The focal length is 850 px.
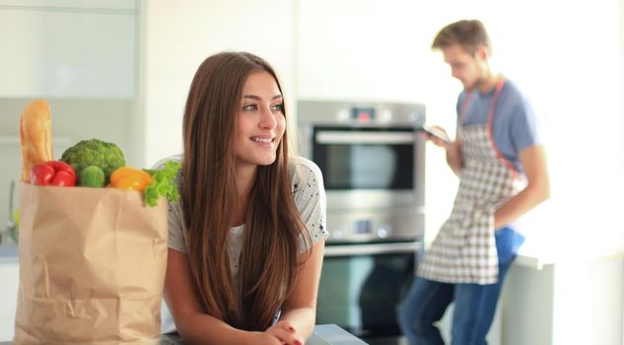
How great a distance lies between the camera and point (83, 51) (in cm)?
303

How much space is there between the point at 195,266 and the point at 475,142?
160cm

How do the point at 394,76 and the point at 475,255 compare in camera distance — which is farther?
the point at 394,76

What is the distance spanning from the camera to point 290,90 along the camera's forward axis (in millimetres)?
3129

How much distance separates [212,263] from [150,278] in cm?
39

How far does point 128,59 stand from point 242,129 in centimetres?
174

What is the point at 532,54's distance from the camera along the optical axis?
3.52 metres

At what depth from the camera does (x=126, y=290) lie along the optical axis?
1.00m

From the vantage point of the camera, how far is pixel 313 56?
10.4 ft

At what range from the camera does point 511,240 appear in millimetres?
2873

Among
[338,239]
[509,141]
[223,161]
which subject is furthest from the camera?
[338,239]

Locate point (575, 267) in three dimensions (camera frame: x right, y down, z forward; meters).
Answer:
(0.94, 0.34, 3.03)

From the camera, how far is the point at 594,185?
11.6 feet

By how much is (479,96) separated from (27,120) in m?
2.04

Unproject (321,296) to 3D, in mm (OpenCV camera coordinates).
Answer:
(38, 474, 3246)

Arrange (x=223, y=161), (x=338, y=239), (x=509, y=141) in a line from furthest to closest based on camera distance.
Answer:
(x=338, y=239)
(x=509, y=141)
(x=223, y=161)

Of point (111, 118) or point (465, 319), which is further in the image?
point (111, 118)

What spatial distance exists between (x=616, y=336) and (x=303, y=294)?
2.08 metres

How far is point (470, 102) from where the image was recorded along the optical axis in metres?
2.84

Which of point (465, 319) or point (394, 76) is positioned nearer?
point (465, 319)

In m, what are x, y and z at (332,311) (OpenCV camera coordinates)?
(0.08, 0.54, 3.26)

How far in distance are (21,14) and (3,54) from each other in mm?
155

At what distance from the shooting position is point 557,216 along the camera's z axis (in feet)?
11.7
